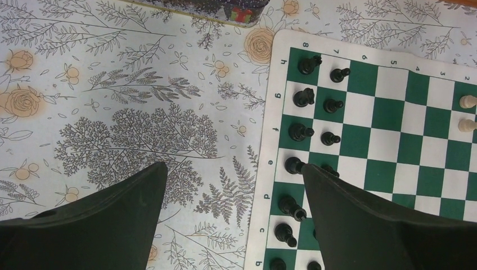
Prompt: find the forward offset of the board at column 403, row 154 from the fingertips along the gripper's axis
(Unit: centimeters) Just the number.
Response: 8.9

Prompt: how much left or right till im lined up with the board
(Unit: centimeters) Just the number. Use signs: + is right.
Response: 20.0

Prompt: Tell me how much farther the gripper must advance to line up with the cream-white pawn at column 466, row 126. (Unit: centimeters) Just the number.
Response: 12.0

